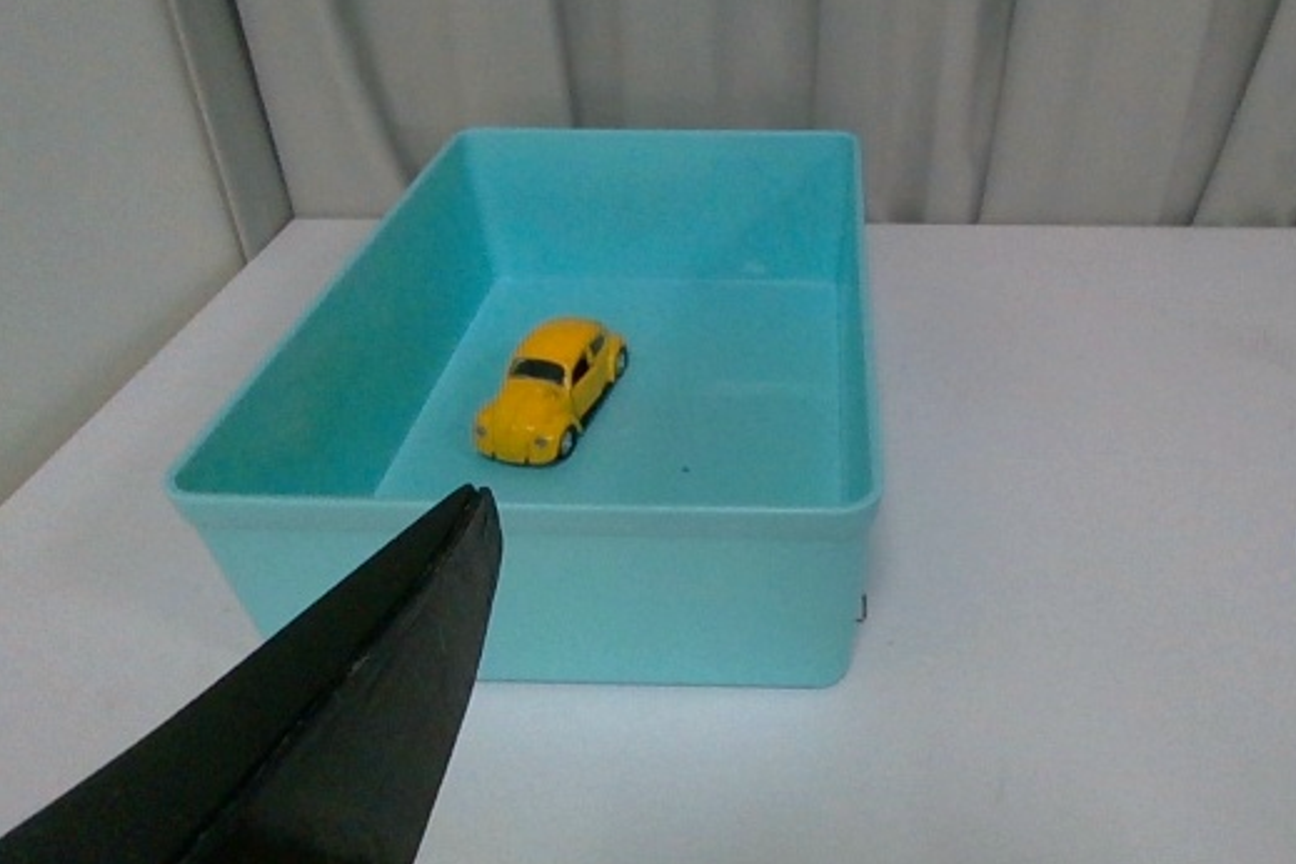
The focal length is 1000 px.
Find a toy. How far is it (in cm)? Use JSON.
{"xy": [553, 390], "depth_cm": 47.2}
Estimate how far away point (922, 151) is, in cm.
64.1
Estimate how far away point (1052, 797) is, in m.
0.343
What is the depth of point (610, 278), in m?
0.625
